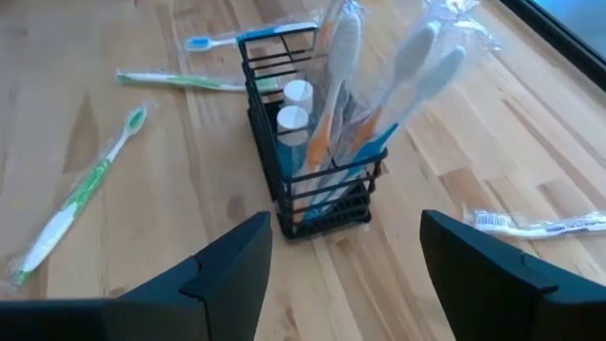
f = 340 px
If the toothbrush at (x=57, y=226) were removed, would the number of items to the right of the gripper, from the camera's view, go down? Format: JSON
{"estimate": "no"}
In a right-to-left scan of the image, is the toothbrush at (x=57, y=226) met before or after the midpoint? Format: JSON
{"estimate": "after"}
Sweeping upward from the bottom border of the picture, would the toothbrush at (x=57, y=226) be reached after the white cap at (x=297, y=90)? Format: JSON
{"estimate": "no"}
